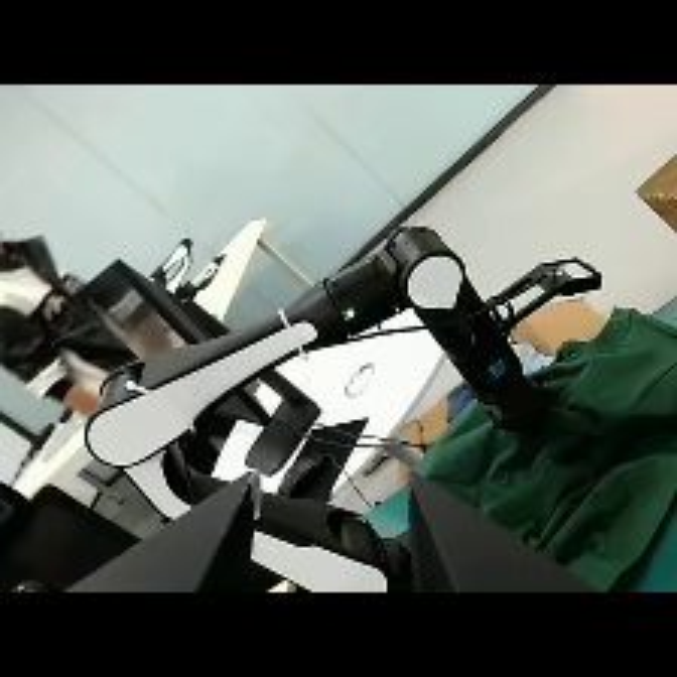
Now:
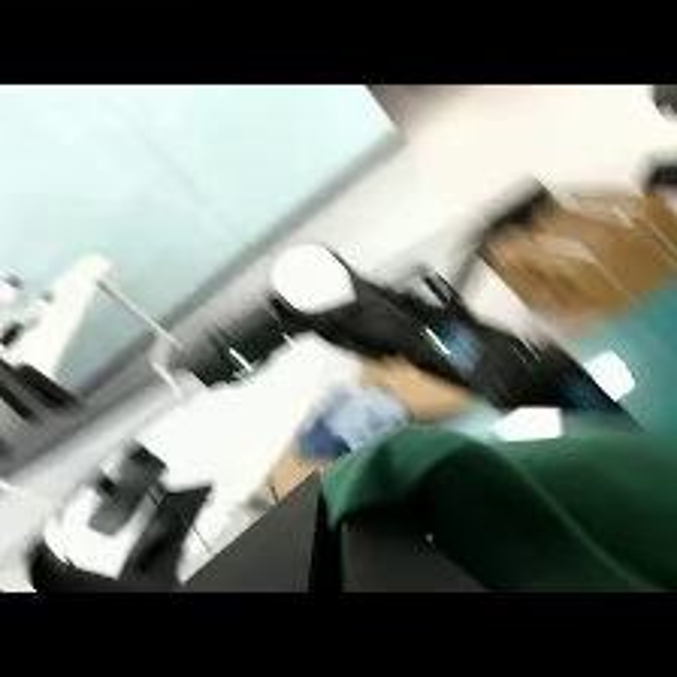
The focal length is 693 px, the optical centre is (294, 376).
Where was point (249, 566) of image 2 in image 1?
on the gripper
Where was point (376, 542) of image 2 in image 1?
on the gripper
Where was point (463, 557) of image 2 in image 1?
moved
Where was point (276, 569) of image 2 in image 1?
on the gripper
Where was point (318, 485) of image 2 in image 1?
on the gripper
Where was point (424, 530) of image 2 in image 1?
moved
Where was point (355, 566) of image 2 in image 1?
on the gripper
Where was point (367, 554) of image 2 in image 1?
on the gripper
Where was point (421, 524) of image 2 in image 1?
moved
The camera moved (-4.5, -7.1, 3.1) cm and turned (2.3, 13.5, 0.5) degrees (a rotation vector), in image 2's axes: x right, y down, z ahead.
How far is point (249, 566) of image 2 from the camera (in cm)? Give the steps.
Match in image 1: it moves with the camera, so can't triangulate
Estimated depth ≈ 11.3 cm
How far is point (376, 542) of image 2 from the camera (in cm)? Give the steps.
Match in image 1: it moves with the camera, so can't triangulate
Estimated depth ≈ 12.2 cm
